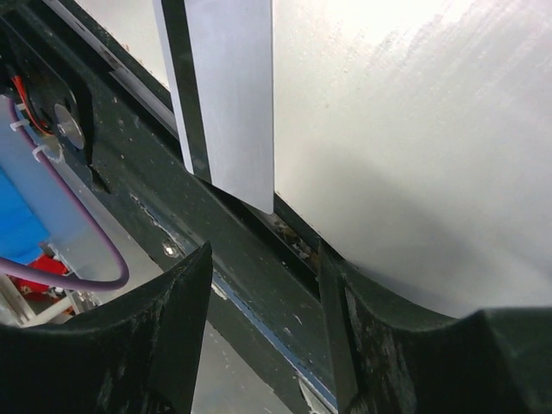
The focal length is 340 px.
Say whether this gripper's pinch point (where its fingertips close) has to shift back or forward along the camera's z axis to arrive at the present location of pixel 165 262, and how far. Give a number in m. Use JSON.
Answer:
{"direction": "forward", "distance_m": 0.094}

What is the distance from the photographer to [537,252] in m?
0.078

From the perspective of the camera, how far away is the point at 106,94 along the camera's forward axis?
7.16 inches

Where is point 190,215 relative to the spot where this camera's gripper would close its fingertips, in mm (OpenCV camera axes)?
(-43, -16, 38)

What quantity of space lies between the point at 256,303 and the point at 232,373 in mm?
129

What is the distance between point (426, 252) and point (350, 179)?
3.1 cm

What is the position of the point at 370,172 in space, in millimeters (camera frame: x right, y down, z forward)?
(26, -10, 97)

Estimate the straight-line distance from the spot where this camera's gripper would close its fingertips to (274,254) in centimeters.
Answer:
0.6

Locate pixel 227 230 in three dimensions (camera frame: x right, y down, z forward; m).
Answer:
(-0.025, 0.011, 0.169)

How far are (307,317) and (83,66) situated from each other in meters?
0.179

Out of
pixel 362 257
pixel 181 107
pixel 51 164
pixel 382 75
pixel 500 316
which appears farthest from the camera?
pixel 51 164

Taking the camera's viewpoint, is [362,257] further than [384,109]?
Yes

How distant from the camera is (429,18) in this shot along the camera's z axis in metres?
0.069

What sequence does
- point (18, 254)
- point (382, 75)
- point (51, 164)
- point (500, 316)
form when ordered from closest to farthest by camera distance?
point (500, 316) < point (382, 75) < point (51, 164) < point (18, 254)

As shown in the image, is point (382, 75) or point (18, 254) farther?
point (18, 254)

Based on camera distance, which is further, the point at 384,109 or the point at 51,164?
the point at 51,164

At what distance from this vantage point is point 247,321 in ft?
0.668

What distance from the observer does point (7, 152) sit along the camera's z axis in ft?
1.461

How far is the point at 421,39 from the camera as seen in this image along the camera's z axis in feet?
0.236

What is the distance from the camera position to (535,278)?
82 mm

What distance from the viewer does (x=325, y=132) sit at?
3.93 inches

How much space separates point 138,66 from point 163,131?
0.104ft

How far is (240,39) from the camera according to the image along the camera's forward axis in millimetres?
103

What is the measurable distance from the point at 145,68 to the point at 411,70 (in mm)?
113

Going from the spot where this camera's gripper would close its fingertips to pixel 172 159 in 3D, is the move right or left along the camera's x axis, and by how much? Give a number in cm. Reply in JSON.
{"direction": "left", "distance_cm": 4.7}

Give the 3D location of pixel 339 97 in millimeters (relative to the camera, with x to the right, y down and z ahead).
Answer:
(17, -30, 92)

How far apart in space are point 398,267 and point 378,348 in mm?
50
